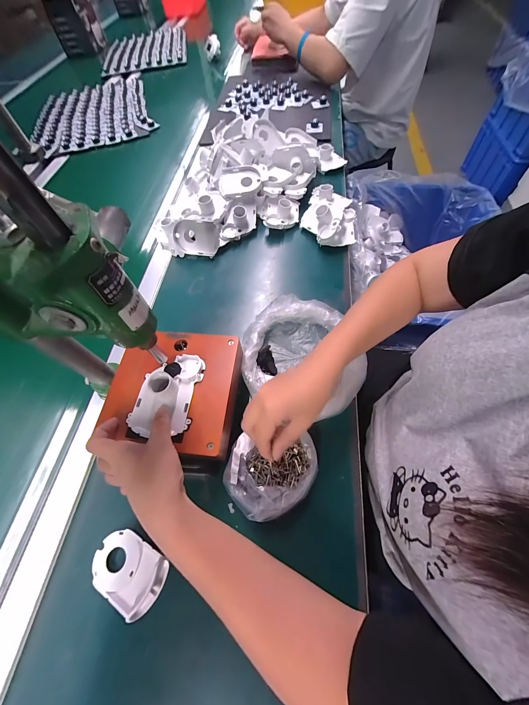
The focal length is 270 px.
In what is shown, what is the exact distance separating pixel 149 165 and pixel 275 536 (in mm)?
1013

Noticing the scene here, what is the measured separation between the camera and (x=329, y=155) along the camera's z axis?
0.620 metres

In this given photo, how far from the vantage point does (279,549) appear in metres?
0.280

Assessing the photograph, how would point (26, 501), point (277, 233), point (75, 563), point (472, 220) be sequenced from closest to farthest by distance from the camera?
1. point (75, 563)
2. point (26, 501)
3. point (277, 233)
4. point (472, 220)

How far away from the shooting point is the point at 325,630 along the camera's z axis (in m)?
0.216

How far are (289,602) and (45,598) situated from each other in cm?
26.9

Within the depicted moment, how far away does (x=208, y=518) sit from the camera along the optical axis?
0.808 ft

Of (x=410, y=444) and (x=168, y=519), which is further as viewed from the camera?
(x=410, y=444)

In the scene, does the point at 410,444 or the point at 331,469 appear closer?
the point at 410,444

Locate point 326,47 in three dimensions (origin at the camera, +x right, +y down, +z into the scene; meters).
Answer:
(0.171, -0.839, 0.731)

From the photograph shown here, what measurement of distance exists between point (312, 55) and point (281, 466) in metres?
1.079

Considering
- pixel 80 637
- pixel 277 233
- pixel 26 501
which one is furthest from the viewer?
pixel 277 233

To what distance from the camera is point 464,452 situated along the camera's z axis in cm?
22.5

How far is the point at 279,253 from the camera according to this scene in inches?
20.63

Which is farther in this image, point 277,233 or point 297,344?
point 277,233

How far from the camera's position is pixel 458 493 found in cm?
21.1

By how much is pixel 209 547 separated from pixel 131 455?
10.5cm

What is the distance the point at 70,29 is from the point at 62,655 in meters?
1.734

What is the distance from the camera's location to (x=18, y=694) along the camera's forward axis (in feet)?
0.813

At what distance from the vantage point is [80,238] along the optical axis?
163 mm

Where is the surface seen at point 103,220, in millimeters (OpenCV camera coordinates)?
(-139, -114, 229)

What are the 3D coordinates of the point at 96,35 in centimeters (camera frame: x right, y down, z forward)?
(-69.7, -131.7, 110.4)

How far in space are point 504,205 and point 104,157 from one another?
5.386 feet
